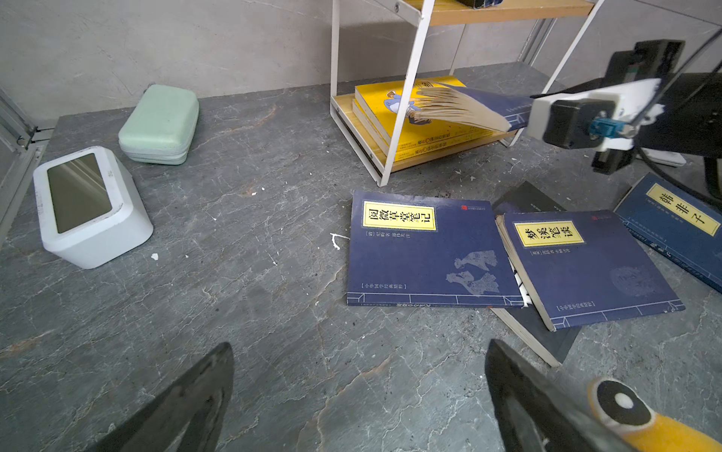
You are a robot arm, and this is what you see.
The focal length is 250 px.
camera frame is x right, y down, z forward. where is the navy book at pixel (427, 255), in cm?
8.0, 4.5, 30.4
